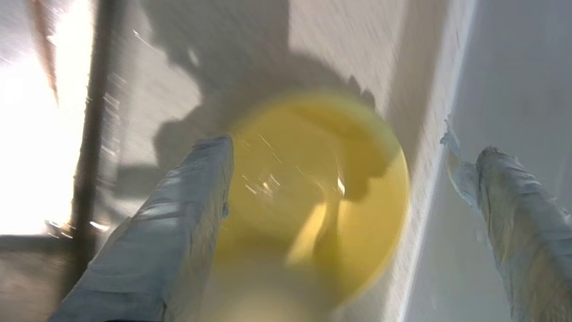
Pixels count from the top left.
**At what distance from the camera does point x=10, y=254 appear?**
36 cm or so.

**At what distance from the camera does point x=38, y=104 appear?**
36 cm or so.

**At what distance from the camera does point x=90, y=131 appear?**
38 cm or so.

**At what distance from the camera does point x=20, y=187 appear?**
36 cm or so.

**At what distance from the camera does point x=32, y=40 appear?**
36 cm or so.

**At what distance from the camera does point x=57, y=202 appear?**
38 cm or so.

